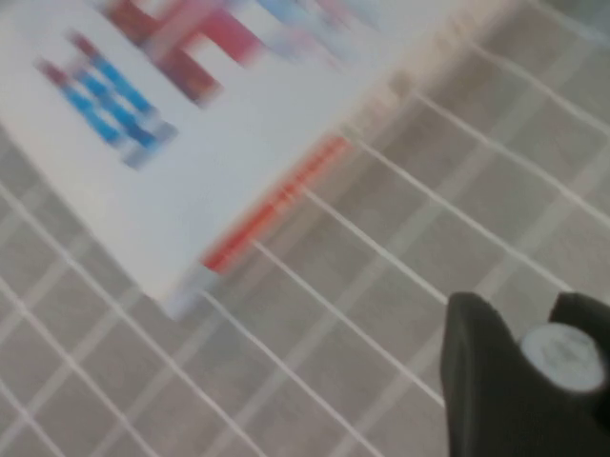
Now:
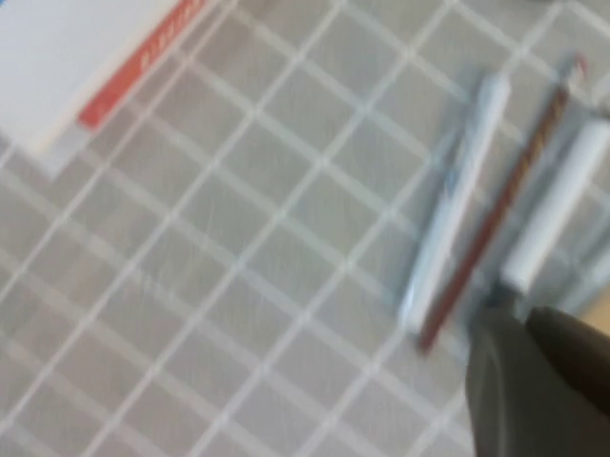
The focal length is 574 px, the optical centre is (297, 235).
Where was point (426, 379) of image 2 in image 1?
out of view
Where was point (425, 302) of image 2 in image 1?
out of view
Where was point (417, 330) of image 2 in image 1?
out of view
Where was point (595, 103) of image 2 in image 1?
out of view
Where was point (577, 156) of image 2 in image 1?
out of view
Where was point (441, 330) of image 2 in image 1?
out of view
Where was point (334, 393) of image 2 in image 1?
out of view
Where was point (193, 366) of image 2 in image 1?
out of view
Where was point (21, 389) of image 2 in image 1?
out of view
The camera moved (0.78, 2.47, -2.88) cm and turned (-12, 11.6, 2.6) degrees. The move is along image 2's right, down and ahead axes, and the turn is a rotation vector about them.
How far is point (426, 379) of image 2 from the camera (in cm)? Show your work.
In image 1: out of view, so can't triangulate
Estimated depth ~ 32.6 cm
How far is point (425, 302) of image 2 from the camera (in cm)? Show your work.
In image 1: out of view, so can't triangulate
Estimated depth ~ 32.5 cm
